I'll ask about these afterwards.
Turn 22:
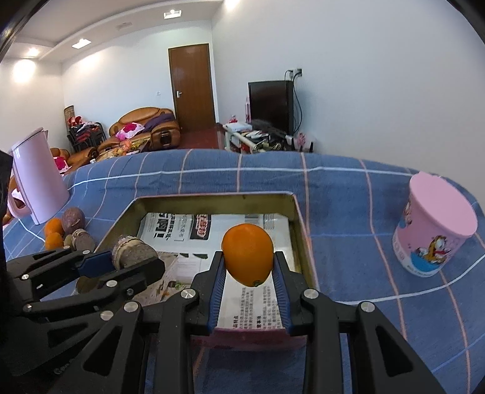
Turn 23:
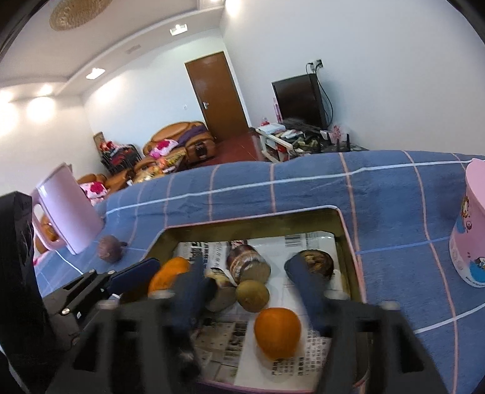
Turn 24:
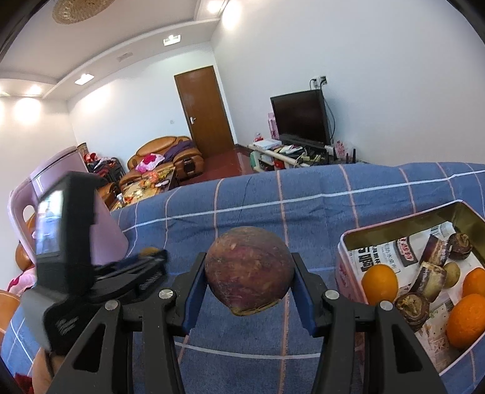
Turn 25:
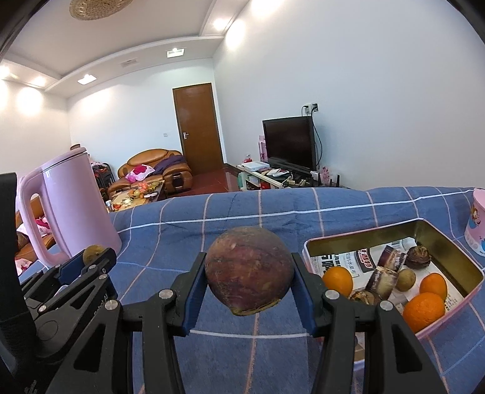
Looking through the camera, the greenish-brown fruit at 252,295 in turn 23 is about 13.7 cm away.
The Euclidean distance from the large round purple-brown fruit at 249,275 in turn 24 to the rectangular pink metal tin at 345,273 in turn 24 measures 9.9 cm.
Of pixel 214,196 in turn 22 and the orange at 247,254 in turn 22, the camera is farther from pixel 214,196 in turn 22.
